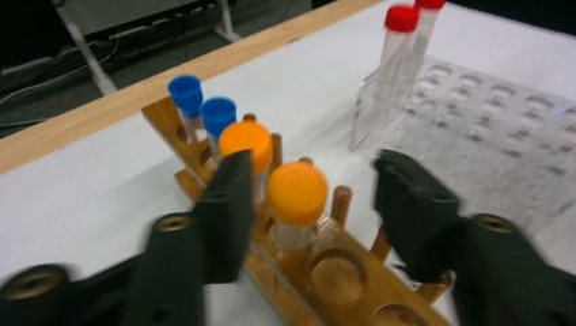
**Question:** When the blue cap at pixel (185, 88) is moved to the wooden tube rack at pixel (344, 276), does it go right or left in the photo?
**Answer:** right

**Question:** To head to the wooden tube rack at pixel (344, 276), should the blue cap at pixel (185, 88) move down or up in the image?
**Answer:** down

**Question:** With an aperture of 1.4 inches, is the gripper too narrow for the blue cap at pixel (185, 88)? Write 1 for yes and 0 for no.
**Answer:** 0

